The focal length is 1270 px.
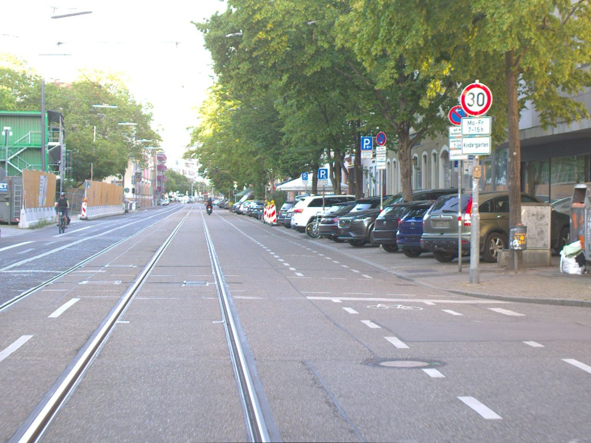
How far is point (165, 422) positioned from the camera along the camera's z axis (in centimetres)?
847

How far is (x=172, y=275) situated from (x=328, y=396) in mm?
15109

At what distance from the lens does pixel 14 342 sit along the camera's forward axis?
1321 cm

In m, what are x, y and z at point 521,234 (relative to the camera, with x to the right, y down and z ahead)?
(4.52, 0.26, 25.32)

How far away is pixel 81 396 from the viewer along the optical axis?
9707mm

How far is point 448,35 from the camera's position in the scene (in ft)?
88.4

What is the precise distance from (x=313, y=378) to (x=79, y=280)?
1317 cm

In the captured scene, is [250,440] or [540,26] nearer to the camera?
[250,440]

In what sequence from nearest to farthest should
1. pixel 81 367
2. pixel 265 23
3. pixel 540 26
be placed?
pixel 81 367
pixel 540 26
pixel 265 23

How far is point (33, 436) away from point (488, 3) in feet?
54.9

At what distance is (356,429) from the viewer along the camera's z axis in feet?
27.7

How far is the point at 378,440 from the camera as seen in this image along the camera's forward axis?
8047 millimetres

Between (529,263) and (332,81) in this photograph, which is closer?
(529,263)

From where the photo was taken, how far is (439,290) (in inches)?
864

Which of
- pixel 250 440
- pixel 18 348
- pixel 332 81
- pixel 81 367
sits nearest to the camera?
pixel 250 440

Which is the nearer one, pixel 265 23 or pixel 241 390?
pixel 241 390

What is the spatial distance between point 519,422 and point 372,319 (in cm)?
718

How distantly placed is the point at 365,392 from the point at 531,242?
15.0 meters

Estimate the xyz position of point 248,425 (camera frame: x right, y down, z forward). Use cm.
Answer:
(-31, 135, 840)

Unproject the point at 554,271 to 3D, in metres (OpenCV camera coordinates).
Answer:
(5.12, 0.99, 25.03)

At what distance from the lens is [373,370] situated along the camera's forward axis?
11.3 m

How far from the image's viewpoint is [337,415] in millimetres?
8924

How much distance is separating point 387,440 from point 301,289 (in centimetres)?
1324
